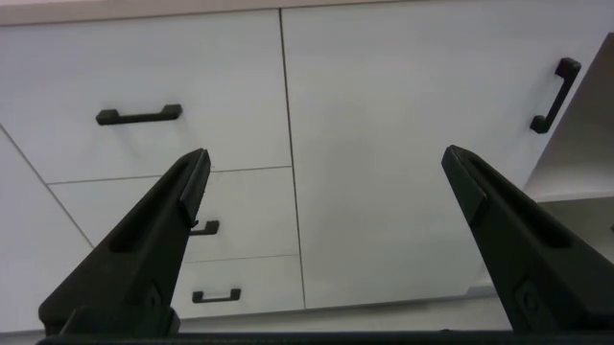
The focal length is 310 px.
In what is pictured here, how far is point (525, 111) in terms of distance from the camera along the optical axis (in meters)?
0.435

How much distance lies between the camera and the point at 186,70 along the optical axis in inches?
14.47

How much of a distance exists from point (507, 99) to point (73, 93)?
0.554 meters

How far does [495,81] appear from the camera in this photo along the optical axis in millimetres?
405

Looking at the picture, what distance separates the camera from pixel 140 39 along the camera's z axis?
343 millimetres

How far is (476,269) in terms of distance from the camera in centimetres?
67.4

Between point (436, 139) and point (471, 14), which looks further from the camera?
point (436, 139)

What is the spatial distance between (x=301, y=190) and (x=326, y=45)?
0.725 ft

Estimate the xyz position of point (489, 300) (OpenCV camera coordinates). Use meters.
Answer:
(0.486, 0.326, 0.832)

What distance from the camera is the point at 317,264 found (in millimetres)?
622

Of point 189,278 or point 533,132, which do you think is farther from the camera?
point 189,278

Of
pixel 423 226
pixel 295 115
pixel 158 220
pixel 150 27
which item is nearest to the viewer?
pixel 158 220

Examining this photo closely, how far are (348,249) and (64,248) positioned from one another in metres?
0.512

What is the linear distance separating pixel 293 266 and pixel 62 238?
0.408m

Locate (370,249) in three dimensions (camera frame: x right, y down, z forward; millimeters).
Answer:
(122, 138, 602)

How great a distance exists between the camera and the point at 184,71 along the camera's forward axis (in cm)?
36.8

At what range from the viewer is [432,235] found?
588mm

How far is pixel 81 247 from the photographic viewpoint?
55.7 centimetres

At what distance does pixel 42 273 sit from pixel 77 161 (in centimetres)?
31.4

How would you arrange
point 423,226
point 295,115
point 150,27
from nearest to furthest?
1. point 150,27
2. point 295,115
3. point 423,226

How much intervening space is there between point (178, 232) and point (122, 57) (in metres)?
0.340

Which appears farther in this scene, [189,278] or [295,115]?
[189,278]

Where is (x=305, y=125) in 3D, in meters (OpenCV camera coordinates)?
(-0.002, -0.071, 0.422)
